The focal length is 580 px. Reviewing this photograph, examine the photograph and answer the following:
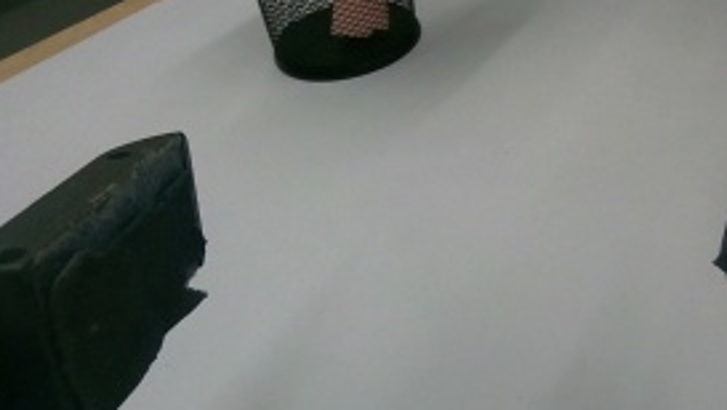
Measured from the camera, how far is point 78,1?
166.8 cm

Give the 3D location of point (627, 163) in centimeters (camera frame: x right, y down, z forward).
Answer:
(9.9, -1.5, 20.8)

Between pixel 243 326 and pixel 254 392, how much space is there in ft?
0.084

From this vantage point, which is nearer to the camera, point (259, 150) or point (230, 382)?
point (230, 382)

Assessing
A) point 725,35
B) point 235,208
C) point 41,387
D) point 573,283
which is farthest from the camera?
point 725,35

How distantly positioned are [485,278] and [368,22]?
0.159m

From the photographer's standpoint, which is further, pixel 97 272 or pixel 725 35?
pixel 725 35

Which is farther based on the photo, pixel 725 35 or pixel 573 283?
pixel 725 35

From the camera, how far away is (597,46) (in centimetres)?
27.6

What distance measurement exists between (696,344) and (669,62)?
0.510 feet

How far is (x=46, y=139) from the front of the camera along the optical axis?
1.037 feet

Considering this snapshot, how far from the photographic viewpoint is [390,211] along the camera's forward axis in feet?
0.711

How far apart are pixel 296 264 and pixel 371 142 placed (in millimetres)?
72

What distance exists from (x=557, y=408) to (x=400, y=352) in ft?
0.153

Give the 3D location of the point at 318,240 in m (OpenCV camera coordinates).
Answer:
(-0.016, 0.013, 0.214)

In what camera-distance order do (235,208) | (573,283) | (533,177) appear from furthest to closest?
(235,208) → (533,177) → (573,283)

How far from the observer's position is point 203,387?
177 millimetres

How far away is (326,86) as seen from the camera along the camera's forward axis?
0.299 meters

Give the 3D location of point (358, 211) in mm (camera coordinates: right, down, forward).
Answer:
(-1, 2, 221)

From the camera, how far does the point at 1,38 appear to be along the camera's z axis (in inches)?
61.27

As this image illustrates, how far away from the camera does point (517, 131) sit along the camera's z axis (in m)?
0.236

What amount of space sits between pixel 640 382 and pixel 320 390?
0.087 metres

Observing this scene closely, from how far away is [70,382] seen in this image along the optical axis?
0.071 m
